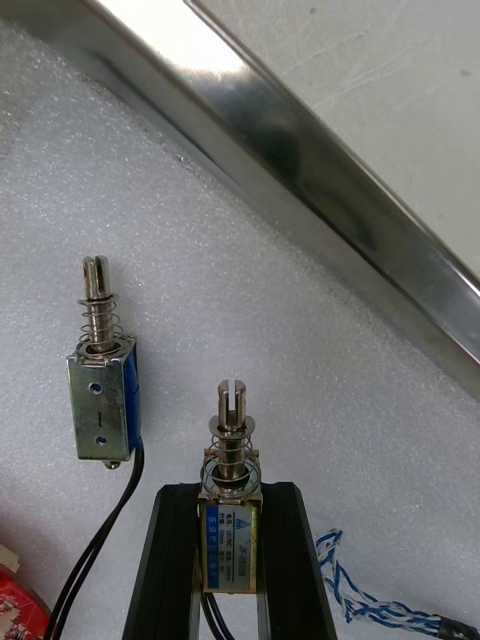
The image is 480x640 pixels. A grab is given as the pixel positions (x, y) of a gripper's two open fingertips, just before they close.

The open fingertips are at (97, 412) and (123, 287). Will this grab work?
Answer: No

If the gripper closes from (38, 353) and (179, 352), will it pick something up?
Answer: Yes

